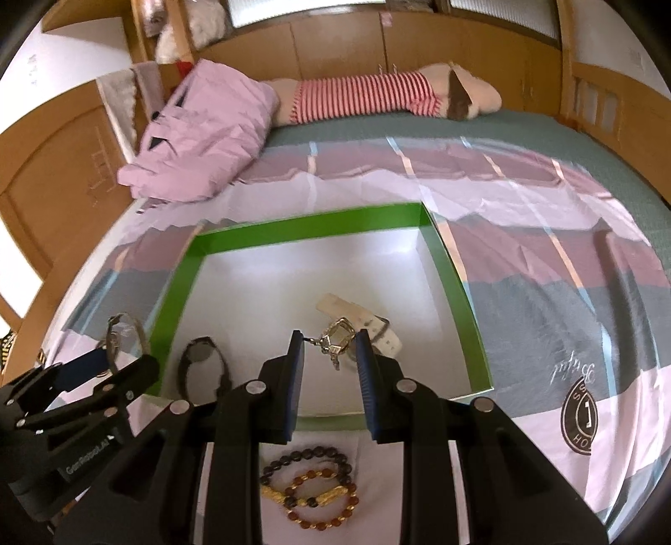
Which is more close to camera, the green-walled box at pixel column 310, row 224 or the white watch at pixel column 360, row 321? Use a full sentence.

Comparing how far the green-walled box at pixel column 310, row 224 and the white watch at pixel column 360, row 321 are from the camera, the nearer is the white watch.

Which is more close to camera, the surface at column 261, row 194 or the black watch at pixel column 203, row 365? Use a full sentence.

Comparing how far the surface at column 261, row 194 and the black watch at pixel column 203, row 365 are from the camera, the nearer is the black watch at pixel column 203, row 365.

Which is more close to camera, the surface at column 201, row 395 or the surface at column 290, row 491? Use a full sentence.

Comparing how far the surface at column 201, row 395 and the surface at column 290, row 491 are from the camera, the nearer is the surface at column 290, row 491.

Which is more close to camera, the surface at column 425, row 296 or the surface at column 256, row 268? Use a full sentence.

Comparing how far the surface at column 425, row 296 and the surface at column 256, row 268 are from the camera, the nearer is the surface at column 425, row 296.

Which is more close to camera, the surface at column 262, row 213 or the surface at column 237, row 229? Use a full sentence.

Comparing how far the surface at column 262, row 213 and the surface at column 237, row 229 are from the camera, the nearer is the surface at column 237, row 229.

